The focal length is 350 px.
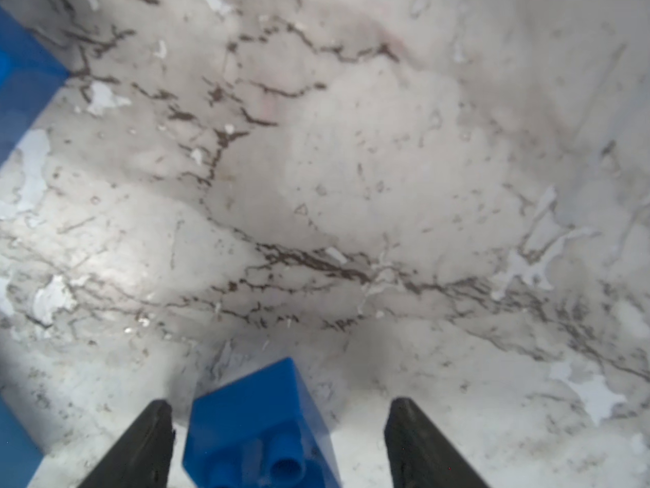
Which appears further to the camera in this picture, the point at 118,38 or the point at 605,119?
the point at 605,119

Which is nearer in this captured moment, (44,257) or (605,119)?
(44,257)

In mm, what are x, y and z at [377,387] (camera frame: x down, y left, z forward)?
(40, -15, 111)

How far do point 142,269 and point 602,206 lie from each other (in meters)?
0.122

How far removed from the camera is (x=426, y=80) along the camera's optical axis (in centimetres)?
8.2

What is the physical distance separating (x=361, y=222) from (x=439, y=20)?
0.045 m

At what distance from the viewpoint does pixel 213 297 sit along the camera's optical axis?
0.089 m

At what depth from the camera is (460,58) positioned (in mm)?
82

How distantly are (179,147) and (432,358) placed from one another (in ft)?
0.296

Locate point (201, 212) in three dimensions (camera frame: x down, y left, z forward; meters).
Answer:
(-0.007, 0.030, 0.080)

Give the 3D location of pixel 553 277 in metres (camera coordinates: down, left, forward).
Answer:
(0.008, -0.063, 0.110)

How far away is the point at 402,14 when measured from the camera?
7.6 centimetres

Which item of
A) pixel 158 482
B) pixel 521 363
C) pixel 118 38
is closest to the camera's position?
pixel 118 38

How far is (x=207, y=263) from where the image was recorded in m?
0.085

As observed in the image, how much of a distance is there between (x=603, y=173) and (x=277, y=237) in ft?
0.282

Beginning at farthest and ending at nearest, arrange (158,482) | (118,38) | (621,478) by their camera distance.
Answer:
1. (621,478)
2. (158,482)
3. (118,38)

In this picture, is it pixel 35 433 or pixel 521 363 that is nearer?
pixel 35 433

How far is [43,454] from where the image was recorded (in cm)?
9.4

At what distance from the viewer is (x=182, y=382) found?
0.313 ft

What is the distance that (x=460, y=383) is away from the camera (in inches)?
4.59

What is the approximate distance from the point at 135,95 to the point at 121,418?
8.4 centimetres

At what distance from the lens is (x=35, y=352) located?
8.3 centimetres

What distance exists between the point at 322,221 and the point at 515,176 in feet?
0.165
